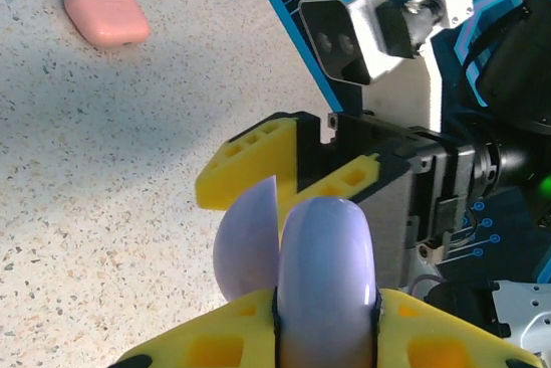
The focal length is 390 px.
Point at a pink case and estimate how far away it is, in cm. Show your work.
Pixel: (107, 15)
Edge pixels: (69, 16), (145, 16)
Size in the image = 145 - 69 = 76 px
Real size ≈ 5.5 cm
Distance = focal length * real size / size in the image = 390 * 5.5 / 76 = 28.2 cm
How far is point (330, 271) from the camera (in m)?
0.073
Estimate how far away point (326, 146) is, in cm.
22.1
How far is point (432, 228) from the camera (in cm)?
17.0
